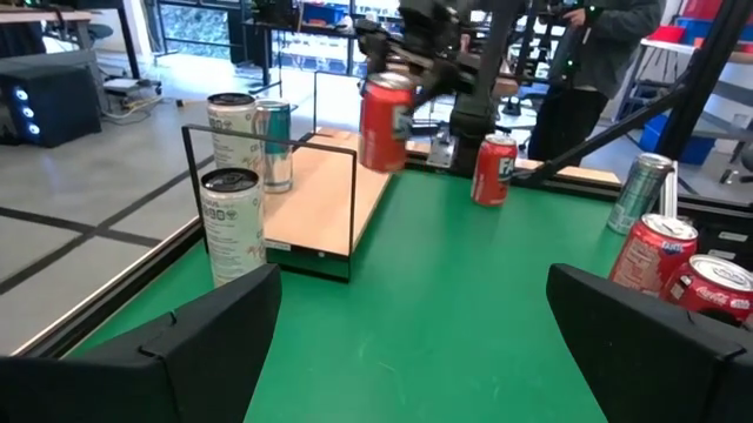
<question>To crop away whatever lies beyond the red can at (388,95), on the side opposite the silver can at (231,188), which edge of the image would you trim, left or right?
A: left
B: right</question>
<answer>B: right</answer>
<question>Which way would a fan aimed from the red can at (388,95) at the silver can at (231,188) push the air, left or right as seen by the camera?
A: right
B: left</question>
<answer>B: left</answer>
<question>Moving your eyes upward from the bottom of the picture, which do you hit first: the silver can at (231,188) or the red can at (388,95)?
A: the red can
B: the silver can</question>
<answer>B: the silver can</answer>
